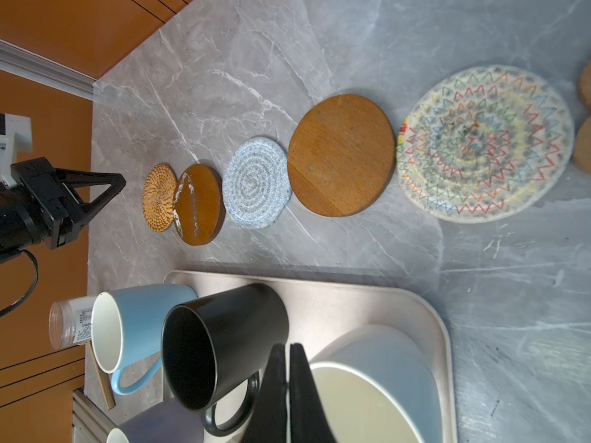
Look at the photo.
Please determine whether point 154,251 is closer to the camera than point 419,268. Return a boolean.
False
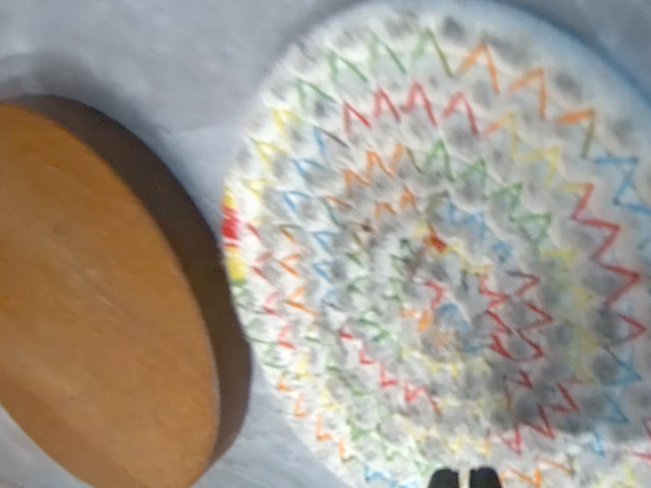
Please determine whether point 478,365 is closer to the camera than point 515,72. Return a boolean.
False
